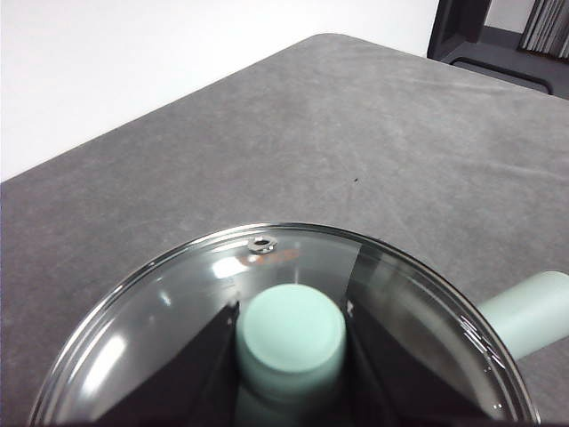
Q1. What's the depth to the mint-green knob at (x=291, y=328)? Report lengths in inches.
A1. 4.2 in.

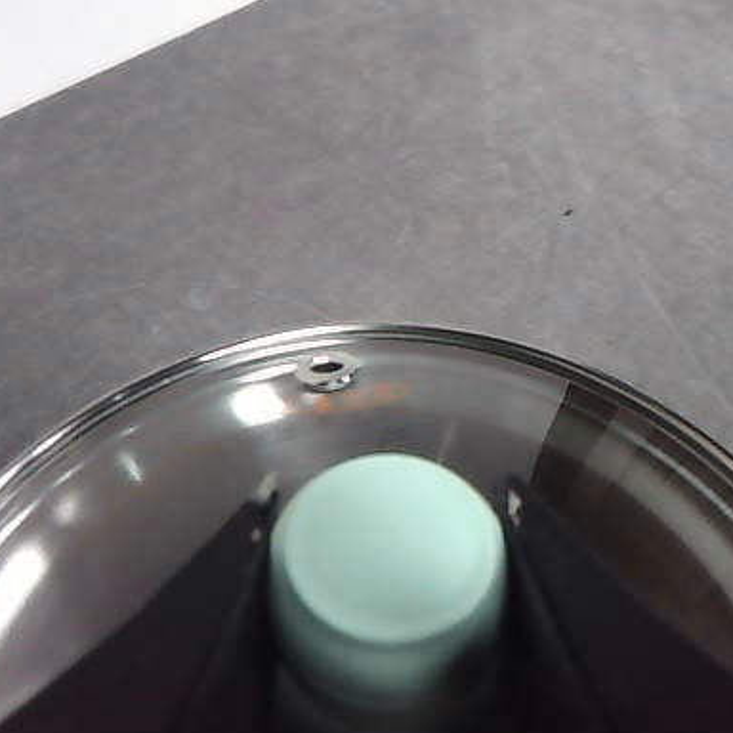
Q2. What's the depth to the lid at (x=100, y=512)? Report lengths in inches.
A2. 6.5 in.

